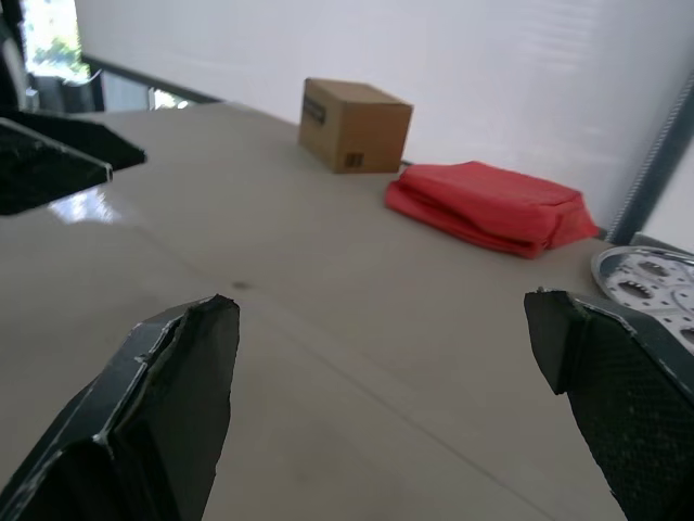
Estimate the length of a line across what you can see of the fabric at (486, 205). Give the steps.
Real size ≈ 24.8 cm
Edges: (393, 181), (595, 234)
Size in the image = √((595 − 393)² + (234 − 181)²) = 209 px
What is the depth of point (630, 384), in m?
0.068
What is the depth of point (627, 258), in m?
0.444
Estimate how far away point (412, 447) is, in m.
0.214
